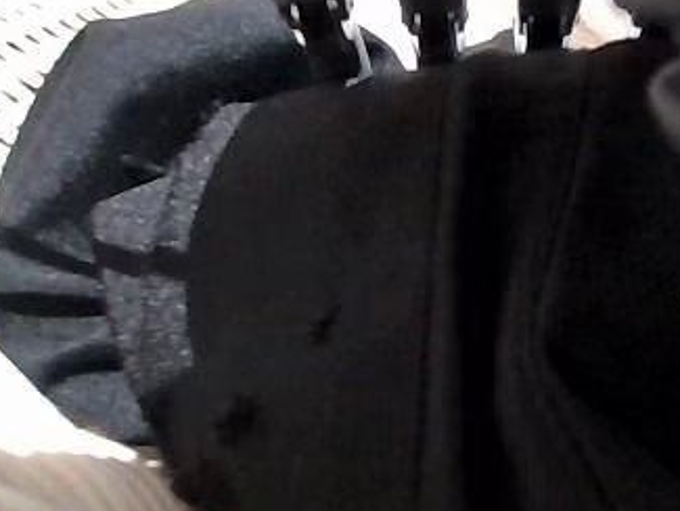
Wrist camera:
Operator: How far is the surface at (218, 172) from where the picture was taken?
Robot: 134 millimetres
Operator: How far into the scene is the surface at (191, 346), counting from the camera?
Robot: 125 millimetres
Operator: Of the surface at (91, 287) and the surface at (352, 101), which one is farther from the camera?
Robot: the surface at (91, 287)
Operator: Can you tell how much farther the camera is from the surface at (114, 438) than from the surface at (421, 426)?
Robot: 50 millimetres
